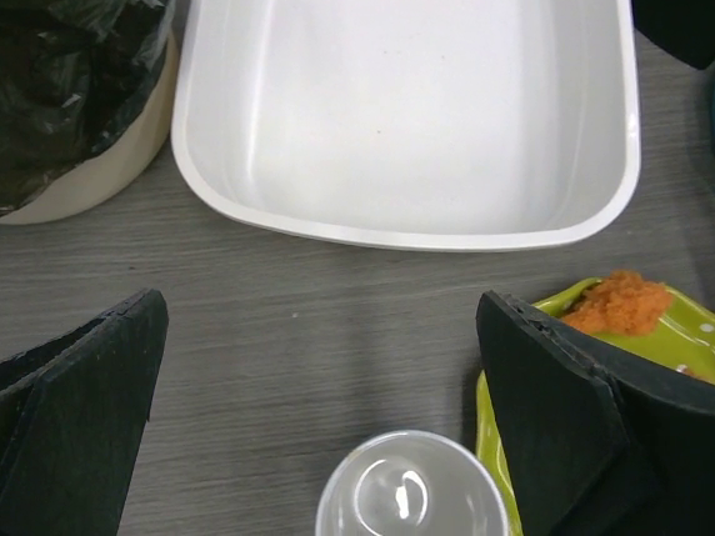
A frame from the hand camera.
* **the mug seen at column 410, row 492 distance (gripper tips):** 0.214 m
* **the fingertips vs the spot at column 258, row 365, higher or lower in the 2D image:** higher
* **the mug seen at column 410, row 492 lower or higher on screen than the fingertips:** lower
